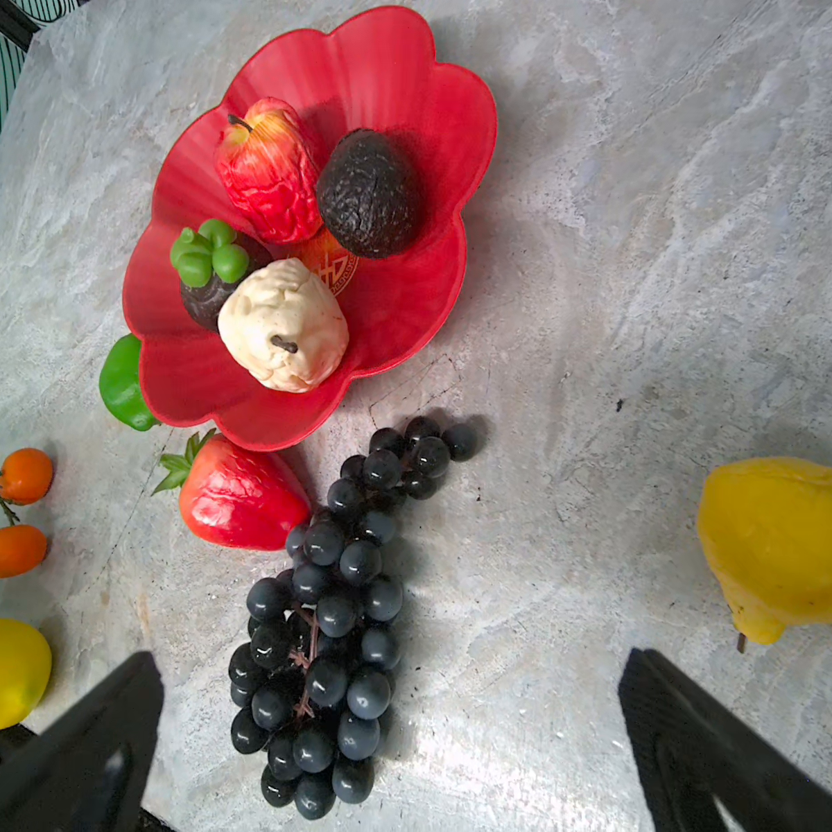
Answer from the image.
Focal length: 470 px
The red apple should sit in the middle of the final image. Trimming is not allowed, only adding canvas: which side, right or left?
left
Between the claim that the glossy yellow plastic lemon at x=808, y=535 is further left than the red apple and the claim that the red apple is further left than the glossy yellow plastic lemon, which is mistaken, the first claim or the second claim?
the first claim
To widen the gap between the glossy yellow plastic lemon and the dark avocado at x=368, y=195 by nudging only the dark avocado, which side of the dark avocado do you touch, left or right, in the camera's view?
right
Assuming the glossy yellow plastic lemon and the red apple were identical in real size, which would cover fewer pixels, the red apple or the glossy yellow plastic lemon?
the red apple
